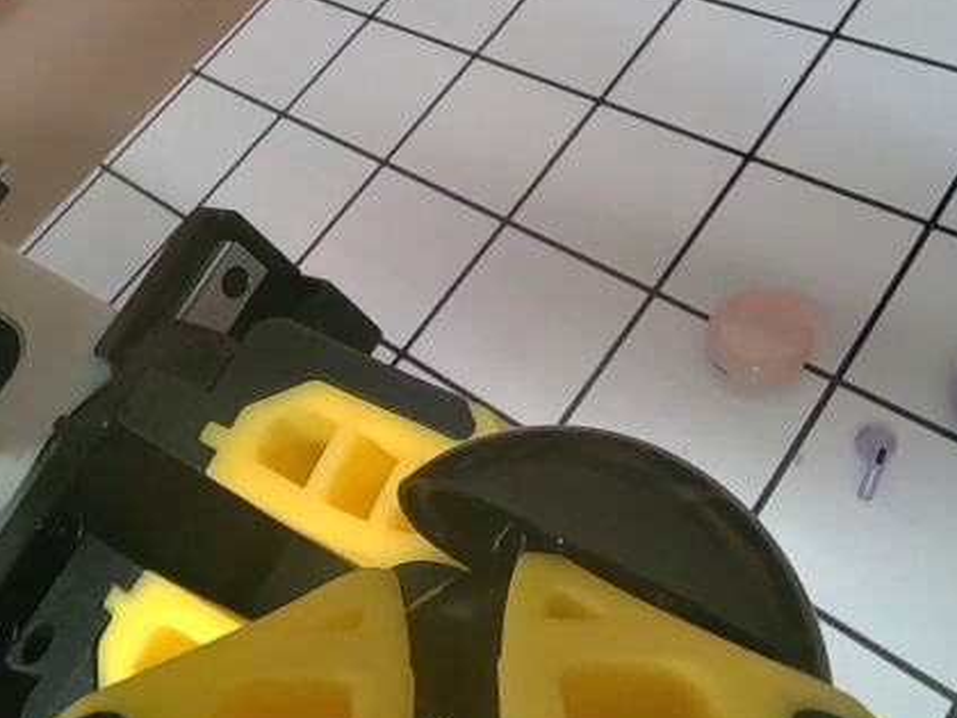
depth check: moving the pink case @ (762, 336) to the black case @ (618, 516), does it go closer to the camera or farther from it? Format: JSON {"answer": "closer"}
In the wrist camera image, does the pink case @ (762, 336) need to be moved right or left to be at the black case @ (618, 516)? Format: JSON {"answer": "left"}
Is the pink case @ (762, 336) too wide to fit between gripper fingers that open to 2.9 in? Format: JSON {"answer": false}
